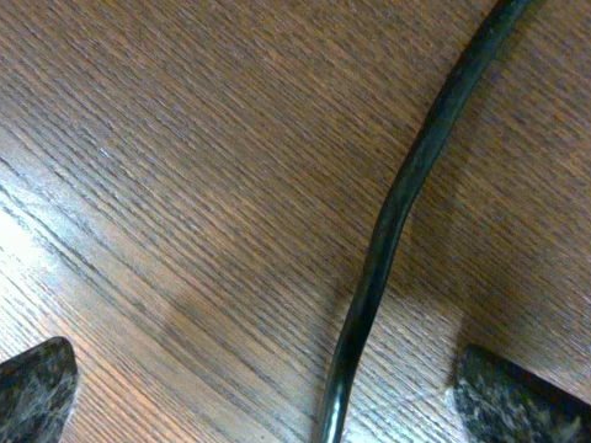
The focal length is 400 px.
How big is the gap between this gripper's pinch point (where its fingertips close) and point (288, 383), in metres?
0.011

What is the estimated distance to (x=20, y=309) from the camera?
0.361 ft

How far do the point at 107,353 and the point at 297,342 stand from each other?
5.4cm

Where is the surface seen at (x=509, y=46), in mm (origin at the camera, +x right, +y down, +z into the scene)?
(45, -37, 86)

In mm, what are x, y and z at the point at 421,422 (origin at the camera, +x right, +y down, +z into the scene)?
(31, 49, 98)

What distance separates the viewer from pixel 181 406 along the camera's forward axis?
10.7cm

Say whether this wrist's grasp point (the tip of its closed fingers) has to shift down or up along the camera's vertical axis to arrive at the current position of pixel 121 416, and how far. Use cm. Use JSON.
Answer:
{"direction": "down", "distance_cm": 2.1}

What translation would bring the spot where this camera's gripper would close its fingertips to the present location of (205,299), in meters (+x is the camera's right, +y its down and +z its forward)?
(-0.018, -0.014, 0.007)

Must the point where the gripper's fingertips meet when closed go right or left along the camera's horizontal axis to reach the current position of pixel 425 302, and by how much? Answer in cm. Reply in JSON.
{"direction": "right", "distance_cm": 3.6}

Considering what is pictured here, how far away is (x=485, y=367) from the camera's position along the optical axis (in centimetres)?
8.8

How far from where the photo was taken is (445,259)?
9.3 centimetres

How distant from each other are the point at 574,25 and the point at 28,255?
14.3 cm

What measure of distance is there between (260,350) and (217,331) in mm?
12

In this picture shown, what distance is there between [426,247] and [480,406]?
37mm

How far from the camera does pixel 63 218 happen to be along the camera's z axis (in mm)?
105

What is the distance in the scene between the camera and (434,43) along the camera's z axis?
0.088 meters

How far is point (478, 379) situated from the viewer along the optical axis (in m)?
0.090

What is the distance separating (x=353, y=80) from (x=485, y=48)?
0.027 meters

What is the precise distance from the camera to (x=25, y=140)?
10.4cm

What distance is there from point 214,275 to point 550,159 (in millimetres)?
81

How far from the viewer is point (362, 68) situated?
9.0 cm

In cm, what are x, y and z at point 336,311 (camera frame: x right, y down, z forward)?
(1.0, 2.2, 9.8)
